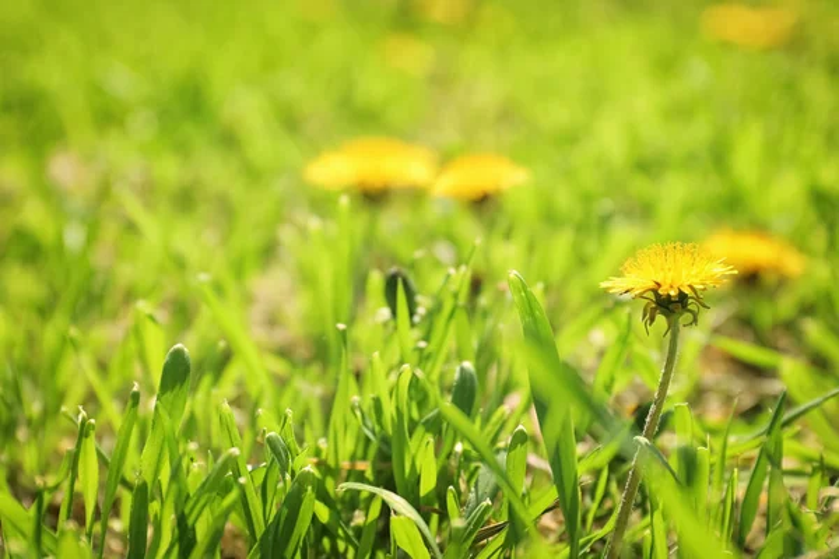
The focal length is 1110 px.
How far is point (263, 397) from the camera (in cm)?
33.3
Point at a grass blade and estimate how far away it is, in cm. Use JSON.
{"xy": [551, 410], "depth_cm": 25.5}
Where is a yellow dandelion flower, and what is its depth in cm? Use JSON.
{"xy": [670, 278], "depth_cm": 25.9}
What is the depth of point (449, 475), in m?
0.298
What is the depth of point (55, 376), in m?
0.348
